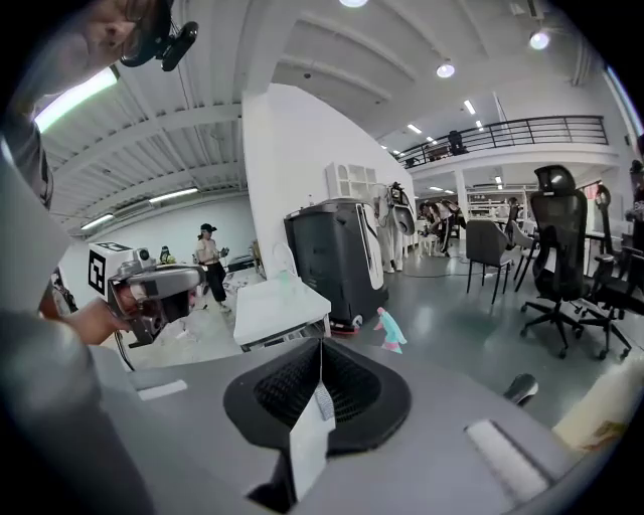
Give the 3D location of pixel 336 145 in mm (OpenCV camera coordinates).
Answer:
(265, -2063, 2319)

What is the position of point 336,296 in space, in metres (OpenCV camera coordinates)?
(0.114, 0.271, 1.148)

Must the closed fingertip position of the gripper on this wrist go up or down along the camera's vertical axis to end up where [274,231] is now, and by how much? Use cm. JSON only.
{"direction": "up", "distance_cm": 31.4}

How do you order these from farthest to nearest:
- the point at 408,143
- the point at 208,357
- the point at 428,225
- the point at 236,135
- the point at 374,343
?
the point at 408,143 → the point at 428,225 → the point at 236,135 → the point at 208,357 → the point at 374,343

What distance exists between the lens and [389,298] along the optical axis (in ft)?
5.373

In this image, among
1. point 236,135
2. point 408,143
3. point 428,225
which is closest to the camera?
point 236,135

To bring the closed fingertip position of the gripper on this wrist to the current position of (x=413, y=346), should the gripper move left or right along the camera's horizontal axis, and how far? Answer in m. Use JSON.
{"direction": "right", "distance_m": 0.672}

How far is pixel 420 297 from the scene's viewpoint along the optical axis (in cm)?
152.4

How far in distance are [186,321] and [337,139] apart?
14.192ft

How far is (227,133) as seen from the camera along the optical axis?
1712 mm

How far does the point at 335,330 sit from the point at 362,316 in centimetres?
26.1

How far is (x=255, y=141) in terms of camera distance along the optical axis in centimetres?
106.8

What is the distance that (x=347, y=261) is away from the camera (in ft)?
3.651

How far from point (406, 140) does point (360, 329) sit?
7.891m

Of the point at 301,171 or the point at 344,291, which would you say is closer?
the point at 344,291

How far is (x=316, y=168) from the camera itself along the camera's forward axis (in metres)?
2.198

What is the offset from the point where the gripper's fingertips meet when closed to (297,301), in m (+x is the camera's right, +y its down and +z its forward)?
(-0.133, 0.179, 0.748)

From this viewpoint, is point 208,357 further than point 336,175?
No

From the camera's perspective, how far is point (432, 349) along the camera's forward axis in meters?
0.848

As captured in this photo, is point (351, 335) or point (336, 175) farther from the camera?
point (336, 175)

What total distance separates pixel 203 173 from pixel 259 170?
2.594m

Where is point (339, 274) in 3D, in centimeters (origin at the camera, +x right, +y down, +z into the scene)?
(13.1, 9.5, 110.2)

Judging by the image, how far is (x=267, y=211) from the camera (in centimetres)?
124.9

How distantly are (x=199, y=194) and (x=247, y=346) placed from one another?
4.639 m

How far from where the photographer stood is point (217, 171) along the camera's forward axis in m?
2.613

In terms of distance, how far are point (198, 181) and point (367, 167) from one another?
3.712 metres

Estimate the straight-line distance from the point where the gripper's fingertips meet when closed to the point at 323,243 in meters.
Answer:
1.013
